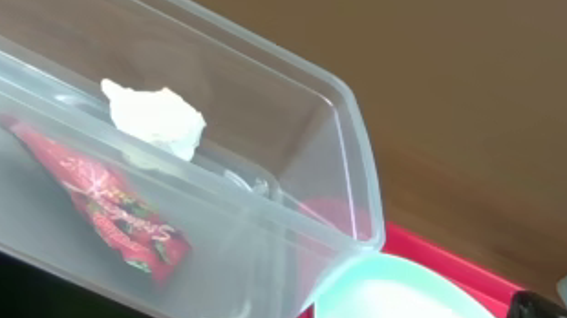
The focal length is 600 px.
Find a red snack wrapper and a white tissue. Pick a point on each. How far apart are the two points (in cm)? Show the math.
Red snack wrapper: at (138, 236), depth ≈ 27.8 cm
White tissue: at (154, 117), depth ≈ 37.7 cm
Difference across the image ≈ 5.5 cm
Depth difference = 37.7 - 27.8 = 9.9 cm
Straight-line distance = √(difference across the image² + depth difference²) = √(5.5² + 9.9²) = 11.3 cm
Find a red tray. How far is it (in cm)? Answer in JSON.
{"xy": [492, 291], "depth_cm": 47.7}
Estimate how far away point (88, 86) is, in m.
0.43
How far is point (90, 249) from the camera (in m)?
0.28
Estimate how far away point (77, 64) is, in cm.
42.7
